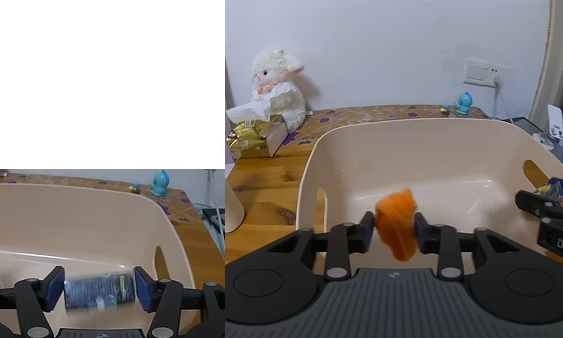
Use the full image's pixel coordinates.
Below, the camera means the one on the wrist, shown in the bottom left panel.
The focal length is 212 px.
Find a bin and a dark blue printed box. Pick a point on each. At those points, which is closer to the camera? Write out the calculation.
Bin: at (47, 188), depth: about 26.8 cm
Dark blue printed box: at (100, 292), depth: about 12.4 cm
Depths: 12.4 < 26.8
Closer to the camera: dark blue printed box
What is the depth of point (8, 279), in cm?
27.3
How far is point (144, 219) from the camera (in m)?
0.263
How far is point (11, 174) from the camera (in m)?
0.613
